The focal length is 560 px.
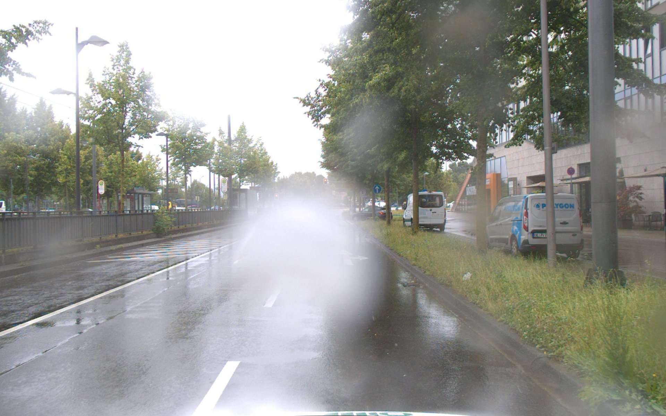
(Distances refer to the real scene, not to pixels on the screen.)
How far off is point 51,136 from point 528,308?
63168mm

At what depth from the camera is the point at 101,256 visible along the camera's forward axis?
17118 mm

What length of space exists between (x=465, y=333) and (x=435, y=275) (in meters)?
2.24

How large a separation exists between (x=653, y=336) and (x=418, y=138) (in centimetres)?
1957

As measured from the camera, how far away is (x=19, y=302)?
1392cm

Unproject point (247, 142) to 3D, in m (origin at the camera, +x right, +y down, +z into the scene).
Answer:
(-8.54, -5.53, 52.35)

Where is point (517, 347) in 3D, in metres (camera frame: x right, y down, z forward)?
(1.96, 1.49, 6.14)

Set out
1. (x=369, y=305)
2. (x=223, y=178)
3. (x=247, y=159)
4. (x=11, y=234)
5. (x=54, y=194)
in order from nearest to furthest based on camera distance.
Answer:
(x=11, y=234) < (x=369, y=305) < (x=223, y=178) < (x=247, y=159) < (x=54, y=194)

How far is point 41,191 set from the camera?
62.0m

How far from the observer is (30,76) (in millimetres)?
12589

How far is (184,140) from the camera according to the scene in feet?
107

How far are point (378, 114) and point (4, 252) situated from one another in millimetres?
12033

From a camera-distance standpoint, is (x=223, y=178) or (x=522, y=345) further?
(x=223, y=178)

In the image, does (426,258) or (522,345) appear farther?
(426,258)

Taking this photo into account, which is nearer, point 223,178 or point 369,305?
point 369,305

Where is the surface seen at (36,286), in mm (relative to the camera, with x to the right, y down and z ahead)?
(-7906, 2038, 14665)

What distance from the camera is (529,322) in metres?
6.39

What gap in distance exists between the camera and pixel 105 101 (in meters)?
21.0

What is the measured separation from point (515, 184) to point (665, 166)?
2033cm

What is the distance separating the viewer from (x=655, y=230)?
92.6ft

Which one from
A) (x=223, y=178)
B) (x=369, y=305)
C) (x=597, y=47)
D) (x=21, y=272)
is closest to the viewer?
(x=597, y=47)

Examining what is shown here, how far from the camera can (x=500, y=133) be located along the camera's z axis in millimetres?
13298

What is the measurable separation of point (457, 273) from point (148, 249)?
13.5 metres
